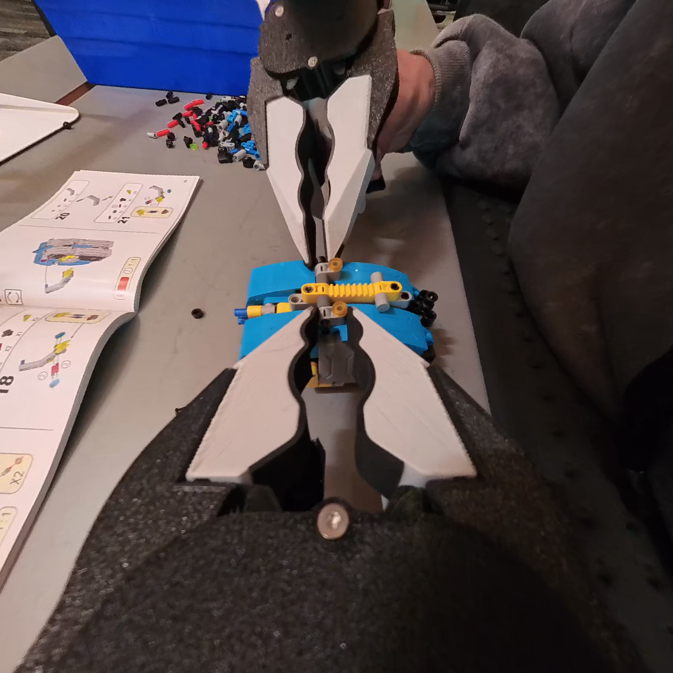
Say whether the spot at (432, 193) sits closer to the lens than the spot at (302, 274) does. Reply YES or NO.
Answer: NO.
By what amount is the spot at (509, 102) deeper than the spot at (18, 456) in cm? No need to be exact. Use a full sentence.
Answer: From the viewpoint, the spot at (509, 102) is farther than the spot at (18, 456) by approximately 8 cm.
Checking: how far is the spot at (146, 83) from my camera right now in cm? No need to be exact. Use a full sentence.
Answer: The spot at (146, 83) appears at a camera distance of 42 cm.
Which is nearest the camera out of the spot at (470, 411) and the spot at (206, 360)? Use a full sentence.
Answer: Depth-wise, of the spot at (470, 411) and the spot at (206, 360), the nearer is the spot at (470, 411).
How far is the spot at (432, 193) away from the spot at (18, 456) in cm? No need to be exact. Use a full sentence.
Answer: The spot at (432, 193) and the spot at (18, 456) are 40 cm apart.
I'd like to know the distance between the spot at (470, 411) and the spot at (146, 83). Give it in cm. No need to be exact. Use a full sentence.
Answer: As the crow flies, the spot at (470, 411) to the spot at (146, 83) is 61 cm.
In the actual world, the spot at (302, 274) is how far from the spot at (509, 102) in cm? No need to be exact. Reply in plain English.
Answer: Straight-line distance, the spot at (302, 274) to the spot at (509, 102): 23 cm.
